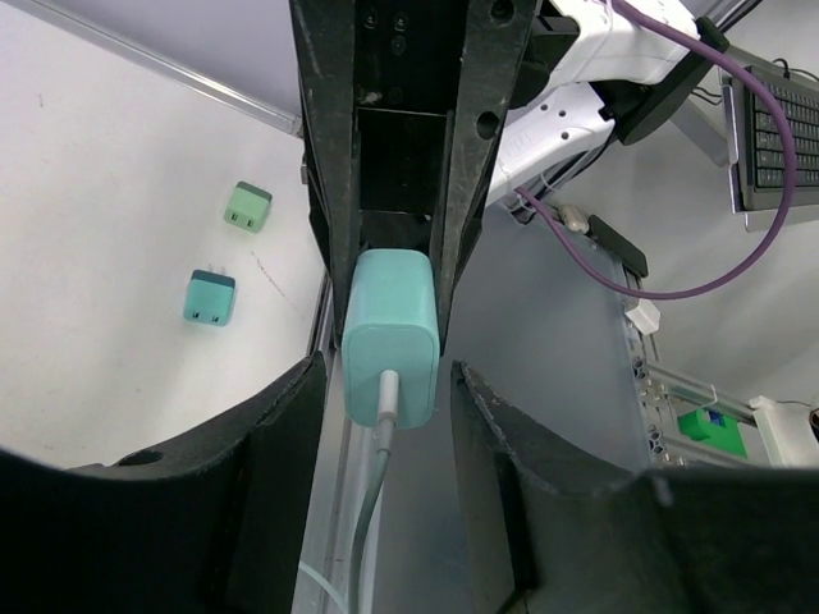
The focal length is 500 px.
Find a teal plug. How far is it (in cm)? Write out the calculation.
Location: (390, 326)
Endpoints: (343, 338), (438, 338)
Size in pixels = 438 − 343 = 95 px
Physical size ≈ 2.6 cm
Distance from the camera = focal length × physical size / size in pixels = 500 × 2.6 / 95 = 13.7 cm
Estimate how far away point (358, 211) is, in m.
0.173
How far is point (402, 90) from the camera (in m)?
0.167
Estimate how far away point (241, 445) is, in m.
0.083
